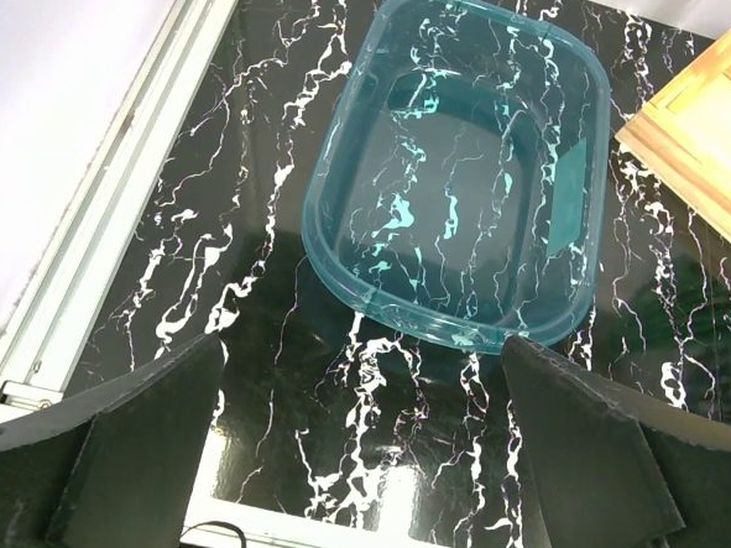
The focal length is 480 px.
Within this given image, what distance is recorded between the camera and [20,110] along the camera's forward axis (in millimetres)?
393

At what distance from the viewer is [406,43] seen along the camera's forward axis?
563 millimetres

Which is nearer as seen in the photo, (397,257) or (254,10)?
(397,257)

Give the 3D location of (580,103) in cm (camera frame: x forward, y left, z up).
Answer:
(50.4, -22.7, 18.0)

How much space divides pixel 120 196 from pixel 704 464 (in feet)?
1.62

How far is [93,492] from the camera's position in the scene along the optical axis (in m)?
0.08

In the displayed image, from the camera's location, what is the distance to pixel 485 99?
22.28 inches

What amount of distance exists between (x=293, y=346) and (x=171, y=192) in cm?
19.0

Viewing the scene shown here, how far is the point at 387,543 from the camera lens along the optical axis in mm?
377

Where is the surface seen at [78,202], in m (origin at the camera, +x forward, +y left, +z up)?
(0.459, 0.272, 0.068)

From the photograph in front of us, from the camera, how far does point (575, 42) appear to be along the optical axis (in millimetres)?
504

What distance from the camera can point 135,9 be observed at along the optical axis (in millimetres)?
513

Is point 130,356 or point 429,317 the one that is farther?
point 130,356

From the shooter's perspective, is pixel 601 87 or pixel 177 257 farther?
pixel 601 87

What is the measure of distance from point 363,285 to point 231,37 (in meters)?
0.36

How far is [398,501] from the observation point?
390 millimetres

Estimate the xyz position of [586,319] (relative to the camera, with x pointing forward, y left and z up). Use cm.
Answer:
(47.8, -22.3, -4.6)

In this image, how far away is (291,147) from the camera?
1.642ft

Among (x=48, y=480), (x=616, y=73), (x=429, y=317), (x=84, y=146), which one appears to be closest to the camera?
(x=48, y=480)

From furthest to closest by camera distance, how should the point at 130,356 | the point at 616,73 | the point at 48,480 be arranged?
the point at 616,73 → the point at 130,356 → the point at 48,480

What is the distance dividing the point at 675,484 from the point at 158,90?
560 mm

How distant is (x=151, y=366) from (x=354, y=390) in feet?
1.05

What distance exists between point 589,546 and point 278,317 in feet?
1.18
